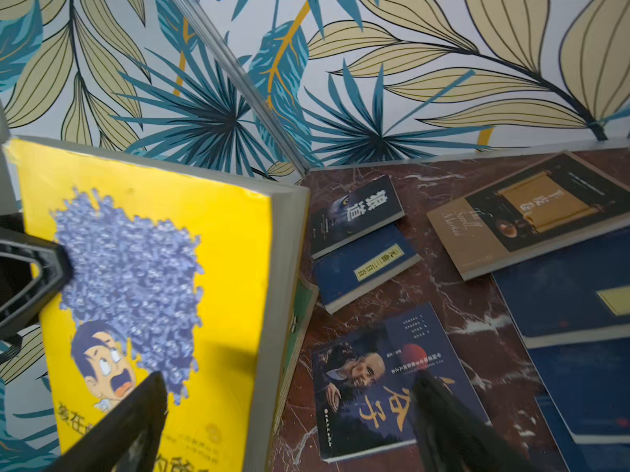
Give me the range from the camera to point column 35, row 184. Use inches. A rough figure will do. About 4 in.
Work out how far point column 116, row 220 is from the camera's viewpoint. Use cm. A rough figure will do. About 10 cm.
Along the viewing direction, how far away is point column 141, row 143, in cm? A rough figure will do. About 57 cm.
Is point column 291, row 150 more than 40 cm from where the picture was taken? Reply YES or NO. YES.
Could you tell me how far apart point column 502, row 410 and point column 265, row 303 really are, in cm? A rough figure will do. About 36 cm.
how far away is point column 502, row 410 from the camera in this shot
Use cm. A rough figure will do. About 33 cm.
